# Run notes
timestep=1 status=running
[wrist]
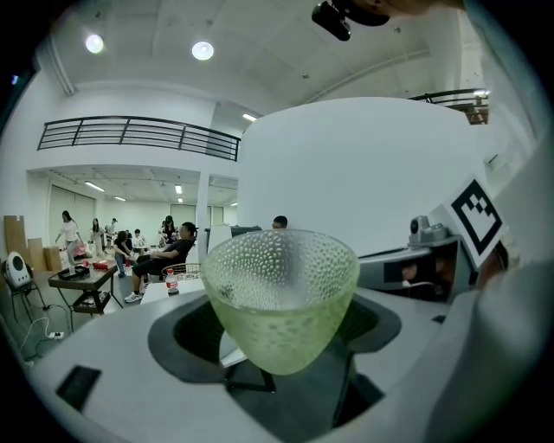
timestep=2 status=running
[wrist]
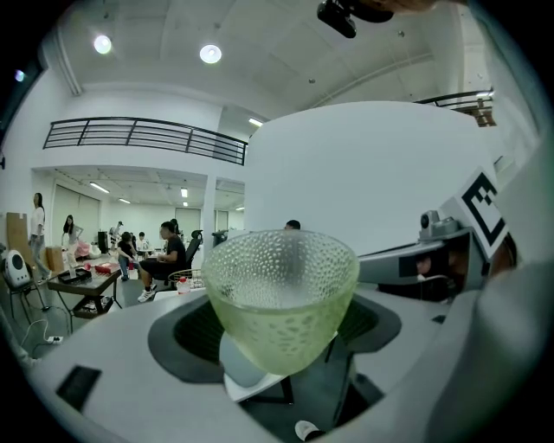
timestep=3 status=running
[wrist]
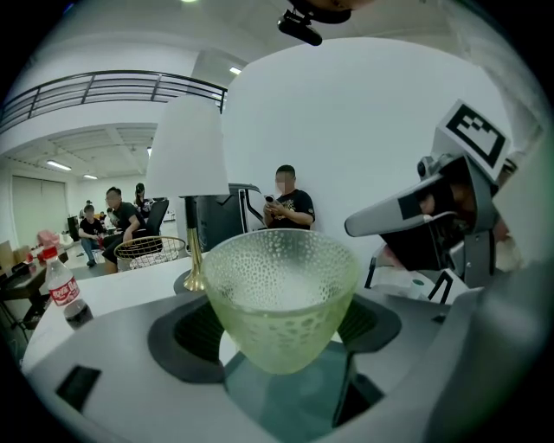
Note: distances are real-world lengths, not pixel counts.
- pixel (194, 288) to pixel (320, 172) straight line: 1.20m
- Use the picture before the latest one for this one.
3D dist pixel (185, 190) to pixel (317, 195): 3.87m
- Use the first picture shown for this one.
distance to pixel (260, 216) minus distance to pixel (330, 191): 1.04m
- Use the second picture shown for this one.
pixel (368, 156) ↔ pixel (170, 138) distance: 3.88m
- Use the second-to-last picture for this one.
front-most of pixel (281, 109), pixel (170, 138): Pixel (170, 138)
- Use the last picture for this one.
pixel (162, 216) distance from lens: 1.30m
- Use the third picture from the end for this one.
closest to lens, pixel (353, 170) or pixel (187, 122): Pixel (353, 170)
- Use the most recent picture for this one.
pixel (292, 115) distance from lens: 1.19m
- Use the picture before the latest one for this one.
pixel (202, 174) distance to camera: 2.65m
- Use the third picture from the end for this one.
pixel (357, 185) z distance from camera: 1.12m
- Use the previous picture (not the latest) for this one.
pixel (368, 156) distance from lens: 1.08m
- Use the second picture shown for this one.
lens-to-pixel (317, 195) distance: 1.56m
